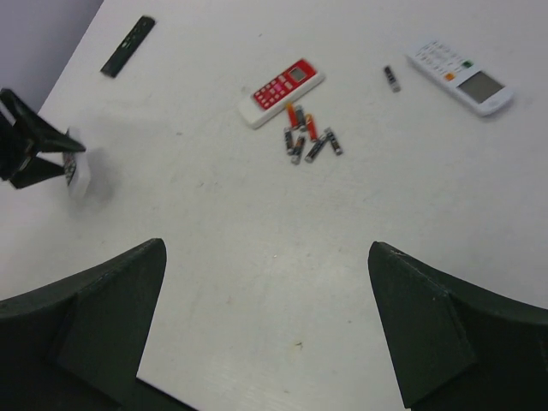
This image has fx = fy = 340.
4 inches wide hole, the white remote control at (451, 70) pass or not
Answer yes or no.
yes
Checking: how far is the battery at (330, 134) from my camera right now? (Unit: inches)
17.7 inches
For this image, determine the depth of the red-and-white remote. (Unit: inches)
19.3 inches
Give the depth of the white remote control at (451, 70) relative to the camera. (Unit: inches)
16.2 inches
What is the real-world size of the red-and-white remote at its longest? (Unit: inches)
5.0 inches
